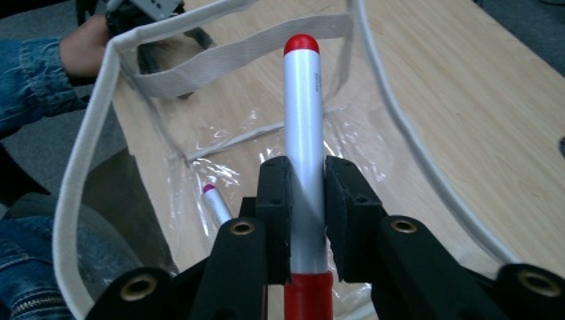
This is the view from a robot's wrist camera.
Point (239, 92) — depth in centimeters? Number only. 41.4
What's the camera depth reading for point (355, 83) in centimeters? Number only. 42.2
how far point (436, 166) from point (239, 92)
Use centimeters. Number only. 28.2
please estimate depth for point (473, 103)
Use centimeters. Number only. 40.8
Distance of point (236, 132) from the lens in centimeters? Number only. 38.8
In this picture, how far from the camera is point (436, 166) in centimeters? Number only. 36.9
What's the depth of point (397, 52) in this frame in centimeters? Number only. 44.5
